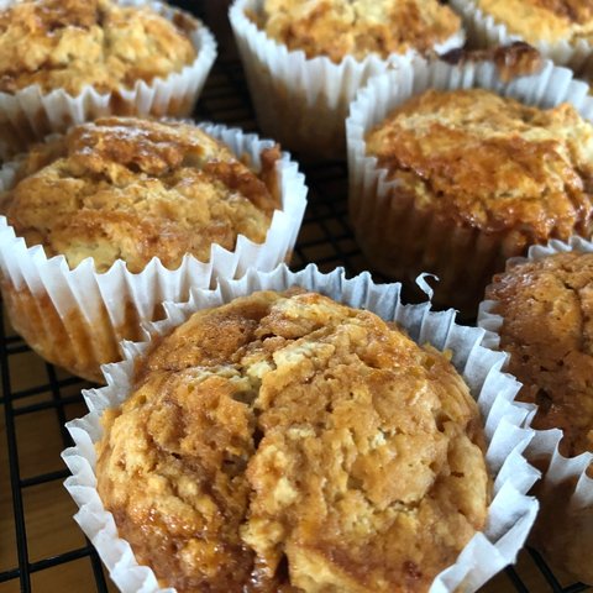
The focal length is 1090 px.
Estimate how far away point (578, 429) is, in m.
0.222
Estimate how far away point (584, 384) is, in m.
0.226
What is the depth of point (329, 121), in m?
0.313
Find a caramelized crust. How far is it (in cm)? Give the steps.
Location: (502, 59)
Edge pixels: (441, 56), (542, 62)
Apparent span = √((542 - 441)² + (62 - 56)²) = 101 px
Actual span ≈ 2.7 cm
Distance from the camera = focal length · actual span / apparent span = 1090 · 2.7 / 101 = 29.1 cm
